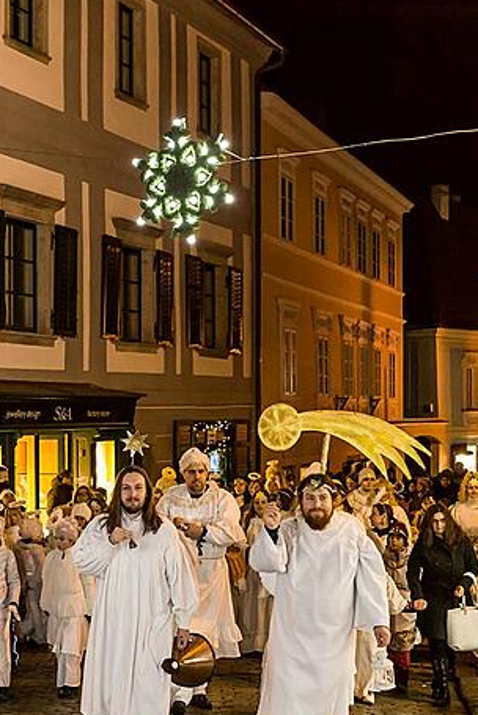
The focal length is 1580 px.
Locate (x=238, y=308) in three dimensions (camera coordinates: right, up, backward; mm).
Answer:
(-15, 951, -30826)

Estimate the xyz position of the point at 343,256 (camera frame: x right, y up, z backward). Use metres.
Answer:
(2.70, 2.60, -40.85)

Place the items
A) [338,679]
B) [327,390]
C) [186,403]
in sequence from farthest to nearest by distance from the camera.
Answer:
1. [327,390]
2. [186,403]
3. [338,679]

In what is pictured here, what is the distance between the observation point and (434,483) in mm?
26953

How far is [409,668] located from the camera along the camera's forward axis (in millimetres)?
15270

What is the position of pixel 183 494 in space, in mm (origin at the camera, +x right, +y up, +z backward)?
(-472, -1157, -13361)

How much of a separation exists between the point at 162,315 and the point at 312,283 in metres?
10.5

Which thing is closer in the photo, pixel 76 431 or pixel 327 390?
pixel 76 431

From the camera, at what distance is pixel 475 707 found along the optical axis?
13.3 metres

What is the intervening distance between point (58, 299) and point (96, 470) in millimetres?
3040

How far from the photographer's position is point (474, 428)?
5350 centimetres

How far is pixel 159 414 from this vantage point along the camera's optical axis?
2745cm

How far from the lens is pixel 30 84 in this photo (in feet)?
74.1

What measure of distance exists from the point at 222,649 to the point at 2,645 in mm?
1941

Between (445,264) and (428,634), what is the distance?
4159 cm

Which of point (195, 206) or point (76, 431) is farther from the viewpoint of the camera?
point (76, 431)

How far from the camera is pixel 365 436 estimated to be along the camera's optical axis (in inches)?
560

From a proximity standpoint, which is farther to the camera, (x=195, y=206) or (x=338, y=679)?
(x=195, y=206)

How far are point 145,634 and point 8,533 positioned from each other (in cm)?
693

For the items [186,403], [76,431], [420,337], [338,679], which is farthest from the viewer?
[420,337]

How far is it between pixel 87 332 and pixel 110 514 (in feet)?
46.7

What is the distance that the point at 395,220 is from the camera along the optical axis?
157ft

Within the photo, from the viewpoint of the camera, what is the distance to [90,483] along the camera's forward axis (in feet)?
80.5
